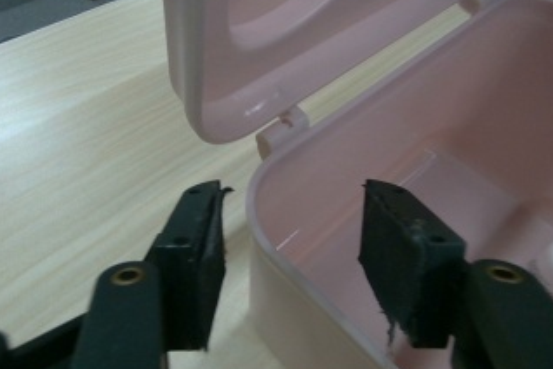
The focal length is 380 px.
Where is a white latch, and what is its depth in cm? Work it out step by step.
Location: (291, 124)
Endpoints: (258, 147), (305, 114)
Apparent span = √((305 − 258)² + (147 − 114)²) = 57 px
Real span ≈ 2.2 cm
Distance = focal length × real span ÷ apparent span = 380 × 2.2 ÷ 57 = 14.7 cm
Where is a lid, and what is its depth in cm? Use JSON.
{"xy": [270, 32], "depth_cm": 12.0}
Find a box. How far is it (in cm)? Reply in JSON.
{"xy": [493, 126], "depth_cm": 26.5}
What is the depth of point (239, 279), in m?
0.237
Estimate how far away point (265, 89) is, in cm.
13.0
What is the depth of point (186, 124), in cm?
30.9
